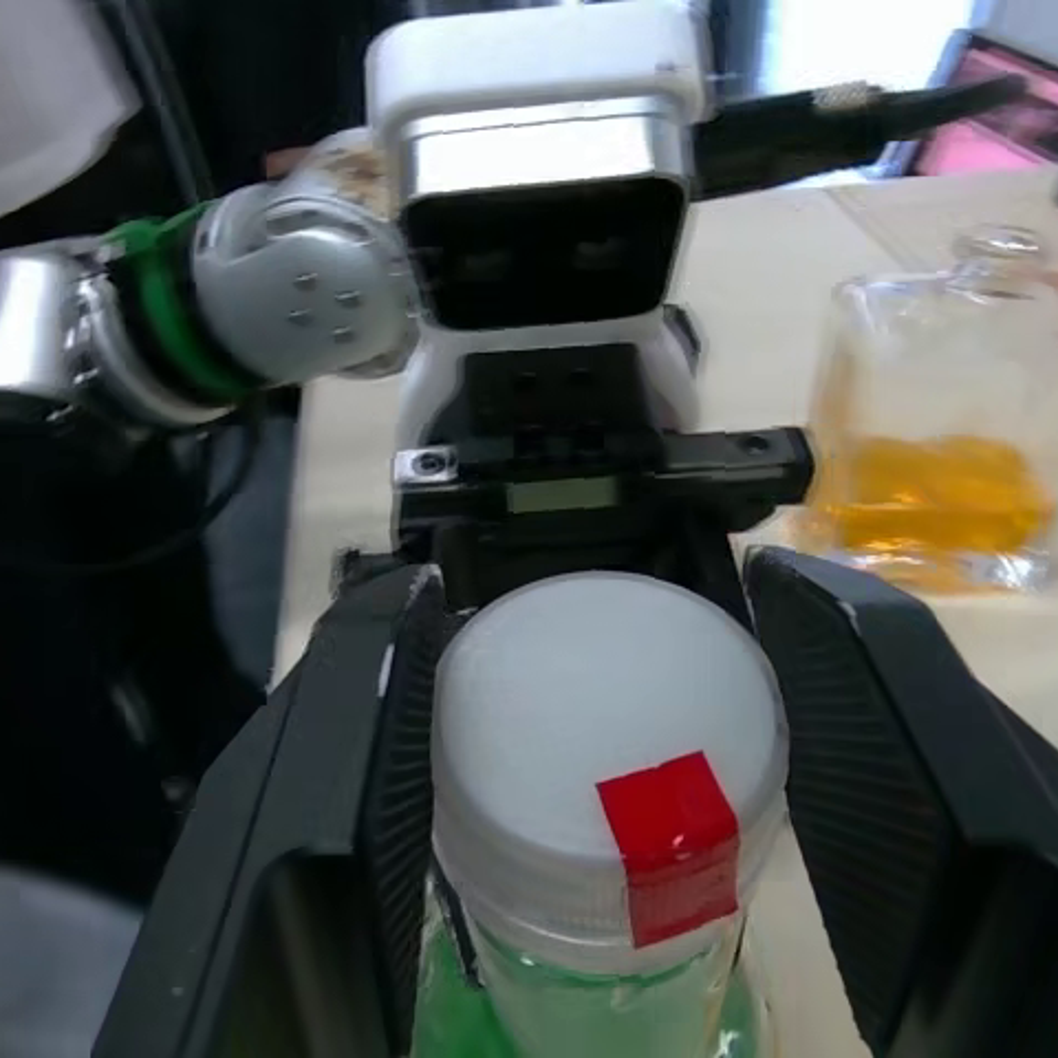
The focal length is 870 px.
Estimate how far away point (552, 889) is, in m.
0.082
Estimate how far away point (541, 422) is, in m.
0.153
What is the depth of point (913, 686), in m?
0.069
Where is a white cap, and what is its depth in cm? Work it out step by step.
Location: (585, 682)
Edge pixels: (609, 574), (609, 973)
Size in the image = 973 - 574 = 399 px
Physical size ~ 4.2 cm
Depth = focal length * physical size / size in the image = 870 * 4.2 / 399 = 9.2 cm
